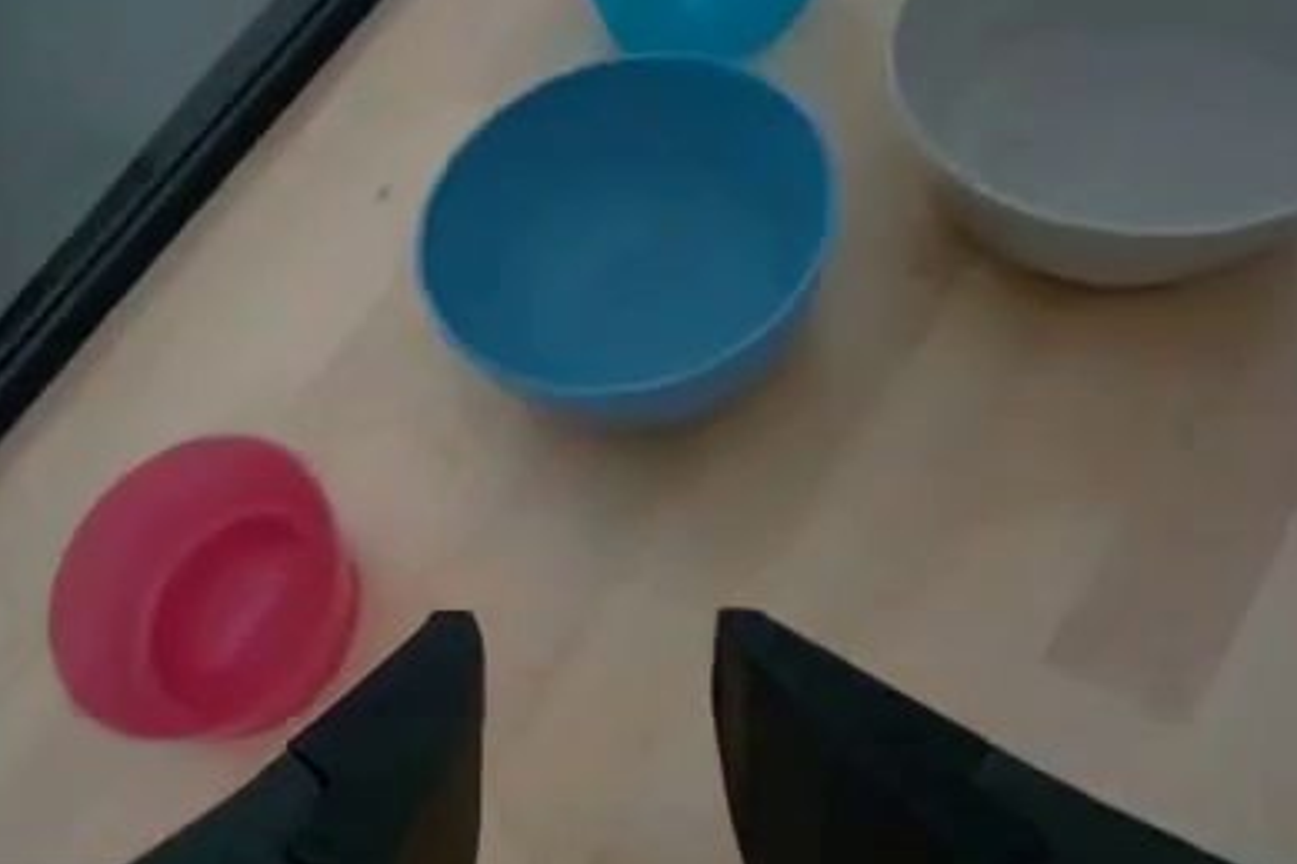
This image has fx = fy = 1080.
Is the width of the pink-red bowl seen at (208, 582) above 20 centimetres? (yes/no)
no
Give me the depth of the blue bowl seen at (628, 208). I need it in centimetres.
around 42.3 centimetres
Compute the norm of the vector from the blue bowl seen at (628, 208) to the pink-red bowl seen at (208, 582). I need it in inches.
around 8.8 inches
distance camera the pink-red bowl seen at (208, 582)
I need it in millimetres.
around 437 millimetres
